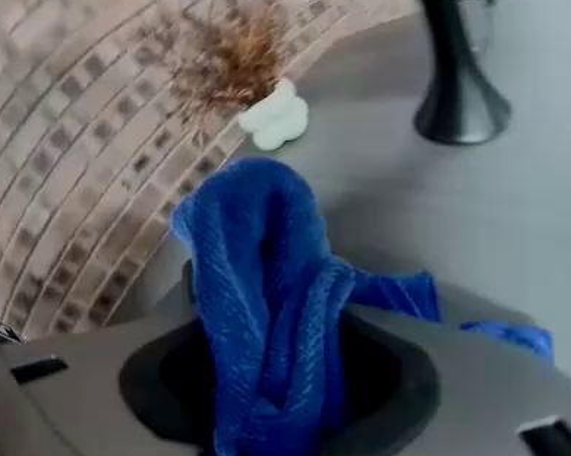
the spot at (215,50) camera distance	196 mm
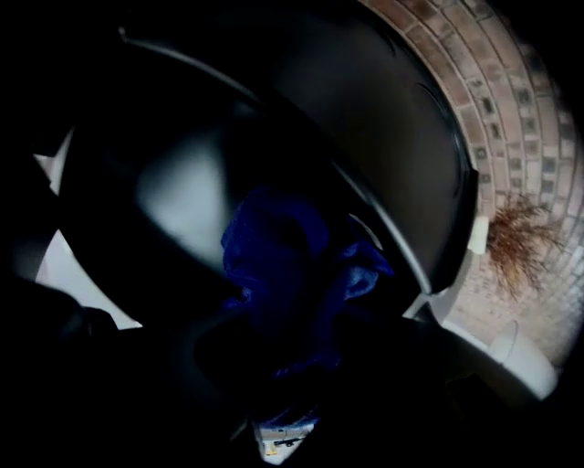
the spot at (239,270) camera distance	85 mm
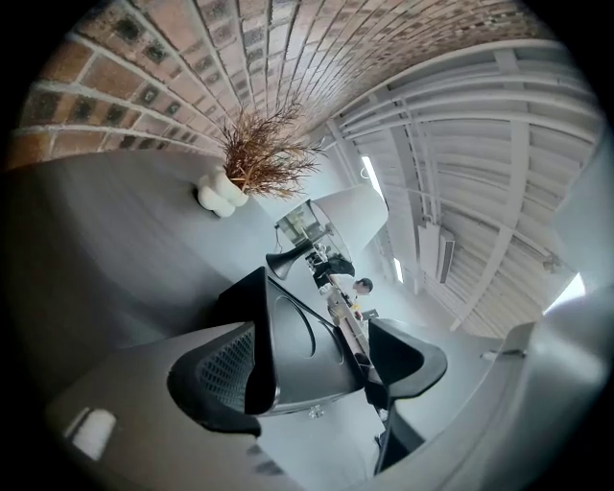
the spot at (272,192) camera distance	317 mm
